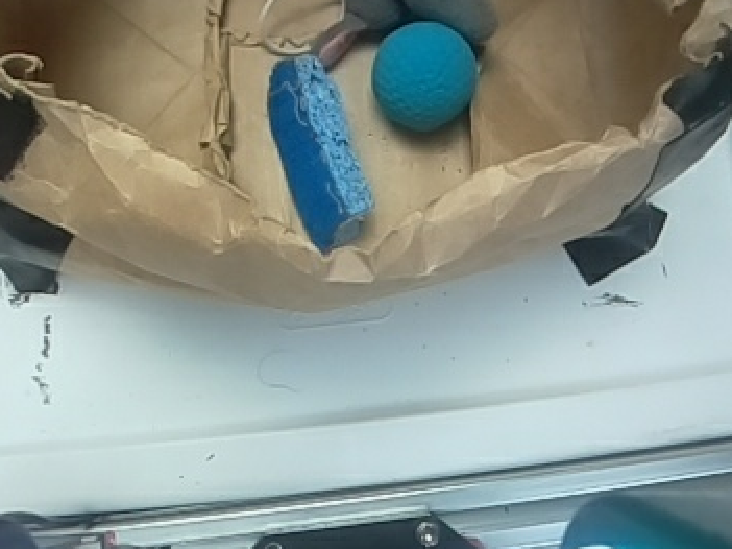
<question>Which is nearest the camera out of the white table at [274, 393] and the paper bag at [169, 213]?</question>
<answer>The paper bag.</answer>
